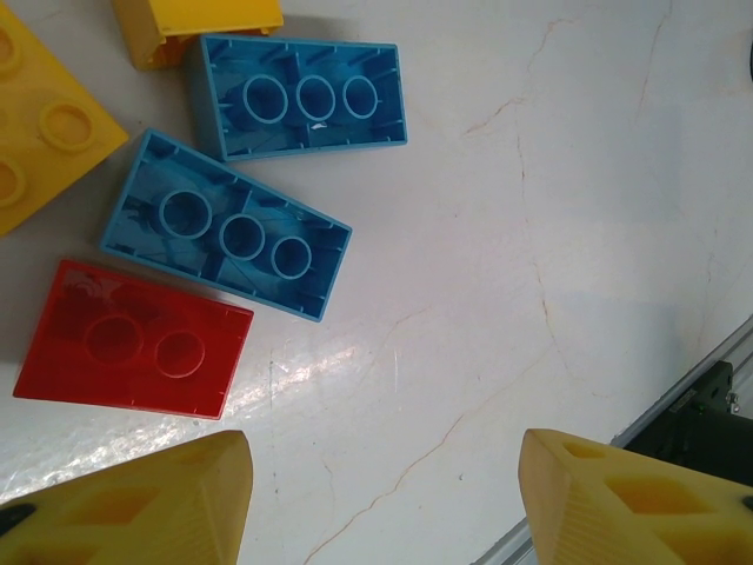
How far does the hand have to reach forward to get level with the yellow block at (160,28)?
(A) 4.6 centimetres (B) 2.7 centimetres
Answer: (A) 4.6 centimetres
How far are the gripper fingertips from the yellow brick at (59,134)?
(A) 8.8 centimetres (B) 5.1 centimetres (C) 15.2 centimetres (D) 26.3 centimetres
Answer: (A) 8.8 centimetres
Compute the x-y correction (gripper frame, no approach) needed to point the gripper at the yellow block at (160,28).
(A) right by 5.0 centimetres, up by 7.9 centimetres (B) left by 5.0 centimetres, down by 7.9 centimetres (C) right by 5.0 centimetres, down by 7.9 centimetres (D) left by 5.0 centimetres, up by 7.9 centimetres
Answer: (D) left by 5.0 centimetres, up by 7.9 centimetres
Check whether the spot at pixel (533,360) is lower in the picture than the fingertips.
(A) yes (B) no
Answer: (B) no
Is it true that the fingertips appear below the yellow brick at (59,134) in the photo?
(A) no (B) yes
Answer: (B) yes
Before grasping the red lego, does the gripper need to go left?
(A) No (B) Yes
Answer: (B) Yes
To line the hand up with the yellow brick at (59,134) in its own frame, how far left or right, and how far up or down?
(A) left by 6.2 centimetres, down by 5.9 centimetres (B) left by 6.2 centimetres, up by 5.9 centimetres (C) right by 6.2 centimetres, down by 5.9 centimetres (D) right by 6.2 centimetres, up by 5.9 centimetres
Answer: (B) left by 6.2 centimetres, up by 5.9 centimetres
